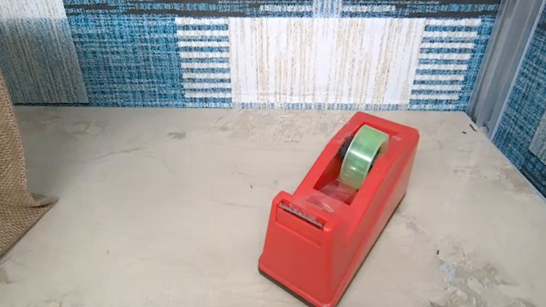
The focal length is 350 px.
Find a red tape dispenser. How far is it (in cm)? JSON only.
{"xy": [327, 223], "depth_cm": 20.4}
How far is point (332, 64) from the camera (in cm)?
47.5
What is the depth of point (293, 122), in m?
0.44
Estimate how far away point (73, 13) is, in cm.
45.1
